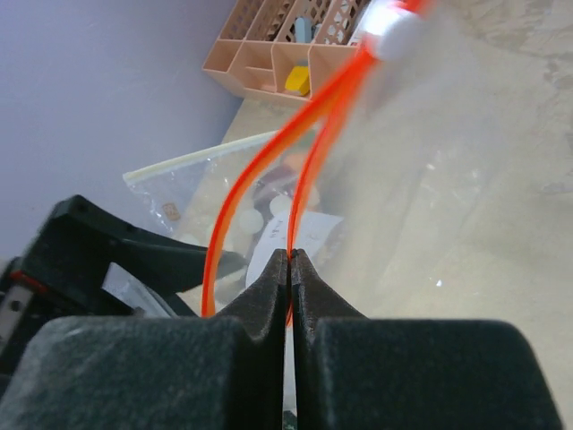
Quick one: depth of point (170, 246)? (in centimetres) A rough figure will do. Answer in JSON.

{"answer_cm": 24}

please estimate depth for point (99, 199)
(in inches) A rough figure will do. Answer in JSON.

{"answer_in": 24}

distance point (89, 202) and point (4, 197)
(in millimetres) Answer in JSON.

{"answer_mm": 414}

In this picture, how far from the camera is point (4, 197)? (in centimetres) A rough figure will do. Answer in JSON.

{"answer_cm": 52}

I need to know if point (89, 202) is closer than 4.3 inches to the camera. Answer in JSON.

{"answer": false}

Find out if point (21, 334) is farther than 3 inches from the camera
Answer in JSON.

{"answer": true}

